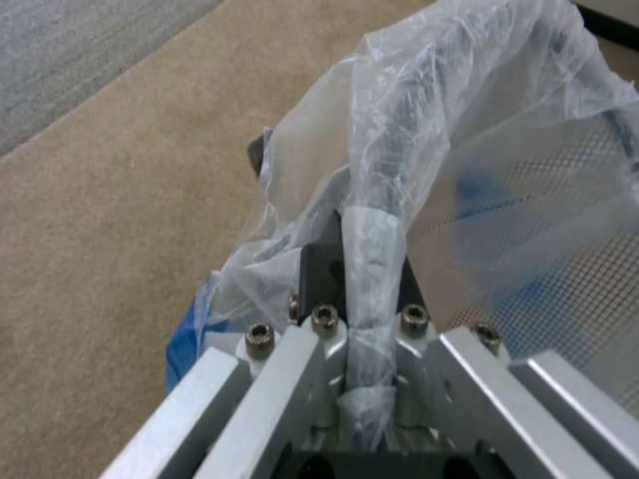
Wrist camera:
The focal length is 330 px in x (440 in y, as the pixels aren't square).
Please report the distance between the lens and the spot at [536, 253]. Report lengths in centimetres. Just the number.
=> 19.4
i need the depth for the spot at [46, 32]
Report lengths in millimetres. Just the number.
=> 592
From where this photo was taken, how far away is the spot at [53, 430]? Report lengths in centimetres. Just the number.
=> 28.7
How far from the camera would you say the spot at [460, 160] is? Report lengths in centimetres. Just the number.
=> 18.0
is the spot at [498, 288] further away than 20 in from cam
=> Nope.
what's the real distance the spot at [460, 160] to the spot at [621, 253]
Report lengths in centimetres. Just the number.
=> 9.4
